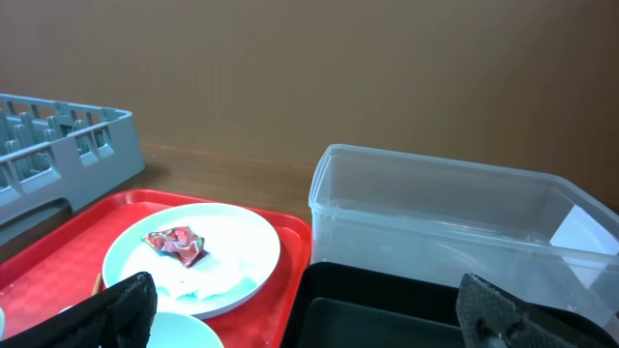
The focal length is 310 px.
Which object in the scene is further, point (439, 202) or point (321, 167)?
point (439, 202)

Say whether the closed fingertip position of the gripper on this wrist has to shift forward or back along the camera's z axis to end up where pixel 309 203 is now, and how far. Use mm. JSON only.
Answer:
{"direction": "forward", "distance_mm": 214}

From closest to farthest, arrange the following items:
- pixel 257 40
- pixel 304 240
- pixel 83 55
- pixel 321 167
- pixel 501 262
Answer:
pixel 501 262 < pixel 321 167 < pixel 304 240 < pixel 257 40 < pixel 83 55

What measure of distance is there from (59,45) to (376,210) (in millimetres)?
700

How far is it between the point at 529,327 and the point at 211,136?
648mm

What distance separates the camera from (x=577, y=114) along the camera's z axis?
0.514 m

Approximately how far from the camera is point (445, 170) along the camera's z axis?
427 millimetres

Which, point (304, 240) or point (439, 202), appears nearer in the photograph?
point (304, 240)

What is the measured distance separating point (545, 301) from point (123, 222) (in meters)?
0.494

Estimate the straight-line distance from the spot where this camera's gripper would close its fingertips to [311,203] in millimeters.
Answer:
213

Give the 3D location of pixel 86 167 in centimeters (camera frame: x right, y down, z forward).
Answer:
(-31.2, -0.8, 44.2)

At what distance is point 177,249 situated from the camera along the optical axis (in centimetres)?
35.5

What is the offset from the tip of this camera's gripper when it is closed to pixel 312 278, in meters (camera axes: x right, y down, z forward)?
(0.007, 0.071, 0.219)

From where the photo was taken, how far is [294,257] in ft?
1.251

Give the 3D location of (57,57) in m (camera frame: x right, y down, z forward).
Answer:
(-0.514, -0.239, 0.641)

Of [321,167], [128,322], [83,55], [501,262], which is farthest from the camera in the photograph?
[83,55]

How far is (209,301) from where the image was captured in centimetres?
30.8

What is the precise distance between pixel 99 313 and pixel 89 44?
2.388 feet

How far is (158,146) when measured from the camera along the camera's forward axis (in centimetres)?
65.7

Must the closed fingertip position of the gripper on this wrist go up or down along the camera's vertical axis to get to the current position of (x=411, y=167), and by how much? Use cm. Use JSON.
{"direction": "up", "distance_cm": 4.3}

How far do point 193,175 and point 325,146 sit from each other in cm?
25.2

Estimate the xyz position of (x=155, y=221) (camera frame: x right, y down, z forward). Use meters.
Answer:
(-0.191, 0.061, 0.395)

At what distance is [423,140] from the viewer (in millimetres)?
581

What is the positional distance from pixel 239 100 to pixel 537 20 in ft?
1.665

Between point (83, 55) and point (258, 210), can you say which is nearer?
point (258, 210)

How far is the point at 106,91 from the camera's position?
25.74 inches

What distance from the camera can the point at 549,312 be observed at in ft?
0.934
